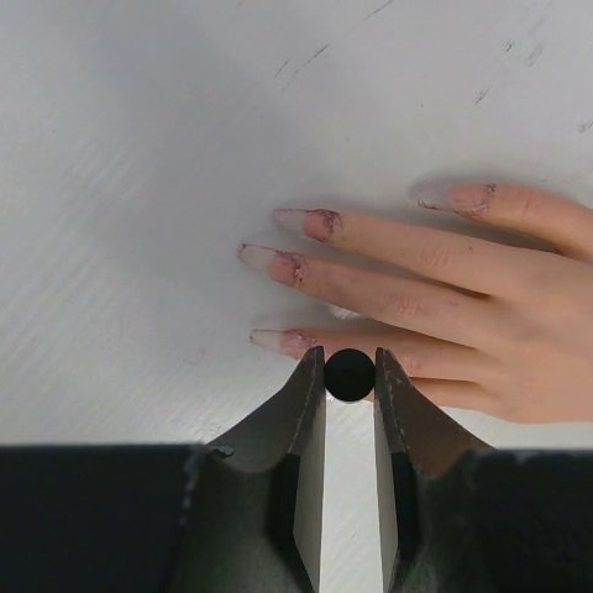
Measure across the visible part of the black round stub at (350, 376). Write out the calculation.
True size: about 1.6 cm
Endpoints: (350, 349), (350, 402)
Apparent size = 402 - 349 = 53 px
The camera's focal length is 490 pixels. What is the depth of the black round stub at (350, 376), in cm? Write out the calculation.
Depth = focal length * true size / apparent size = 490 * 1.6 / 53 = 14.8 cm
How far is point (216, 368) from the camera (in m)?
0.18
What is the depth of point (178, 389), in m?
0.18
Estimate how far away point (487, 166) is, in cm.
18.9
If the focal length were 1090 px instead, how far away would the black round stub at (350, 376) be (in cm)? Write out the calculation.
Depth = focal length * true size / apparent size = 1090 * 1.6 / 53 = 32.9 cm
